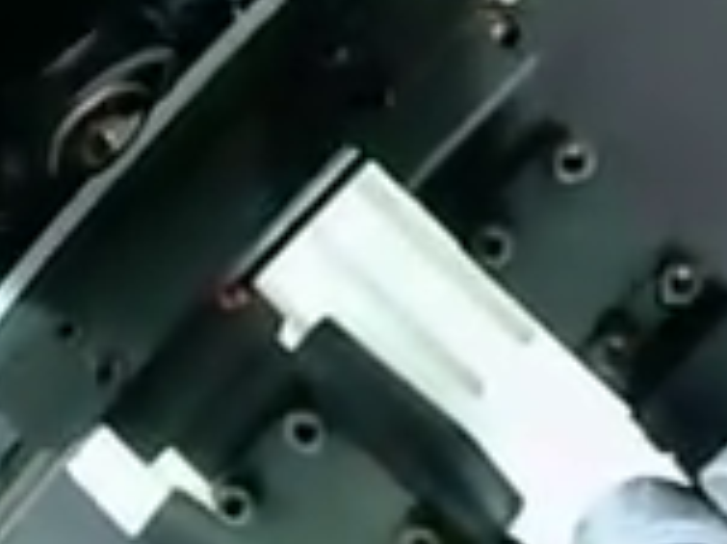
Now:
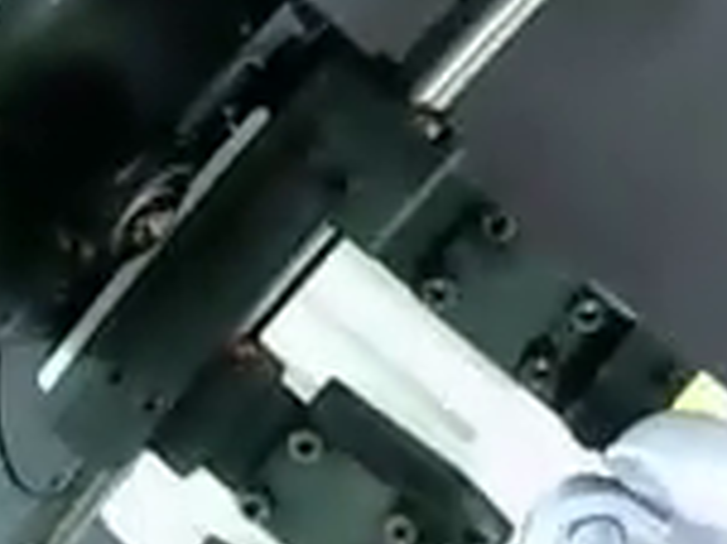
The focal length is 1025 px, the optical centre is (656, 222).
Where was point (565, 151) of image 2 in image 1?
[602, 66]
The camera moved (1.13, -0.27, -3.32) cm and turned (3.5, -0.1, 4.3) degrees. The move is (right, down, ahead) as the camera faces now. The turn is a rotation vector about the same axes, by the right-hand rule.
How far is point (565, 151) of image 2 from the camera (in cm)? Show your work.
Match in image 1: (602, 66)
Lens distortion: small
Corrected for the turn = (602, 66) rotated by (-3.5, 0.1, -4.3) degrees = (595, 134)
Parallax in x = 595 − 565 = 30 px
Pixels from centre = 595 − 656 = -61 px
Depth = (focal length × move right − pixels from centre × move ahead) ÷ parallax = (1025 × 1.13 − (-61) × (-3.32)) ÷ 30 = (1158.25 − 202.52) ÷ 30 = 955.73 ÷ 30 = 31.9 cm
